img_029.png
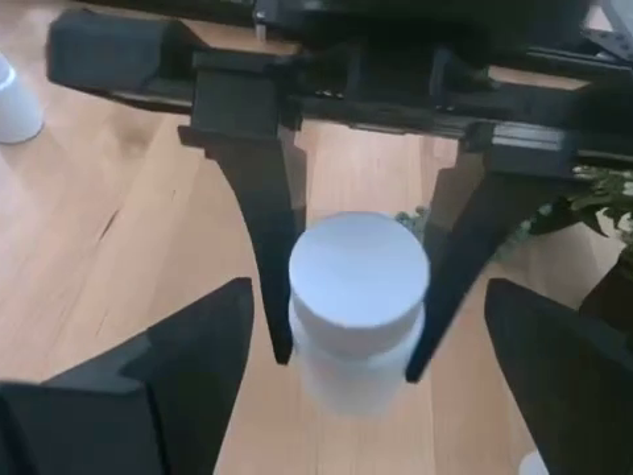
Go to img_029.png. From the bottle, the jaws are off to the right as seen in the photo.
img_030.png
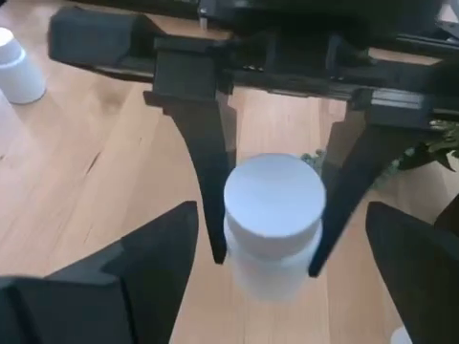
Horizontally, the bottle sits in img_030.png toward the left.
